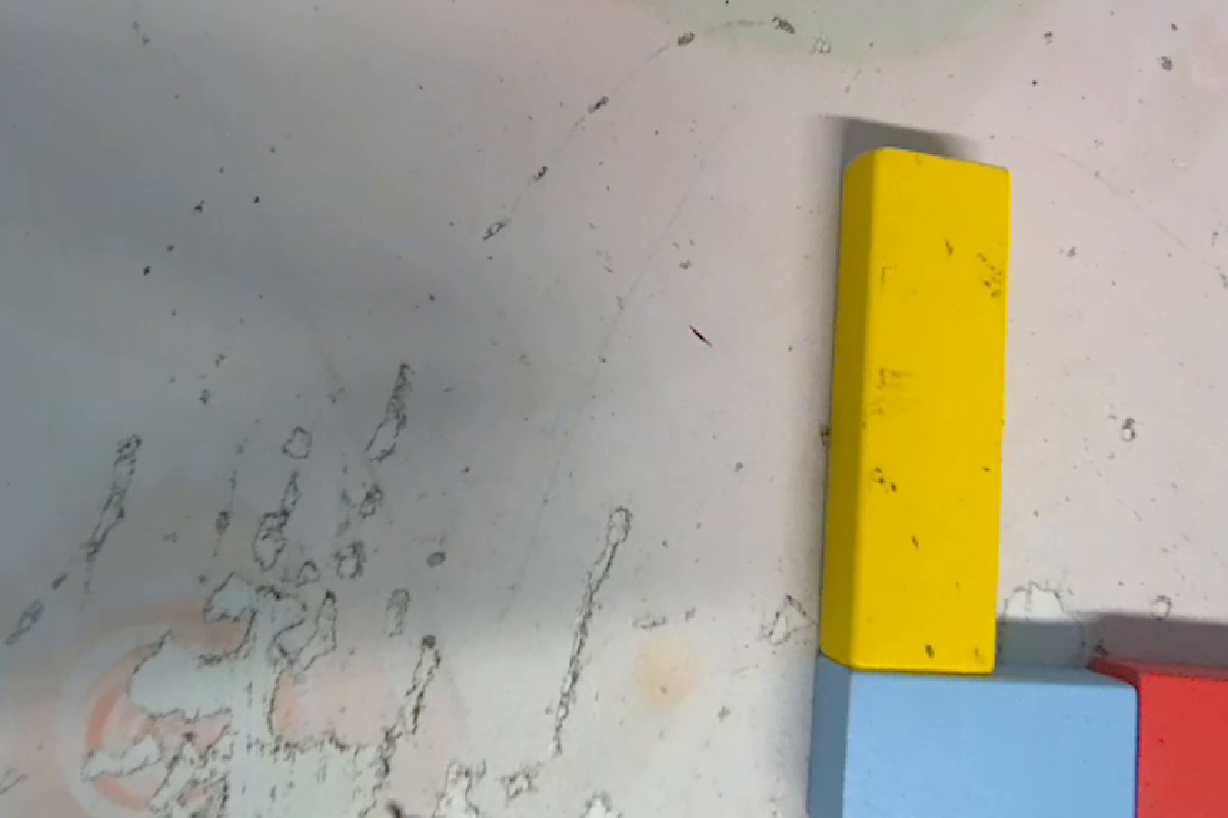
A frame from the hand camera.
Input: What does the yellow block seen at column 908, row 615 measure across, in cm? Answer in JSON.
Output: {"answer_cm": 3.2}
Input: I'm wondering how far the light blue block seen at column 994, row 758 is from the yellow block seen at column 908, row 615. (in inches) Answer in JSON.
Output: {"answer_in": 1.1}
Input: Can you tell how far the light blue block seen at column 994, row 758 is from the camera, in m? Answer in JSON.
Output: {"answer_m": 0.175}
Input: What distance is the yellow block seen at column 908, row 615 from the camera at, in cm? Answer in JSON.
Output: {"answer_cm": 17.4}
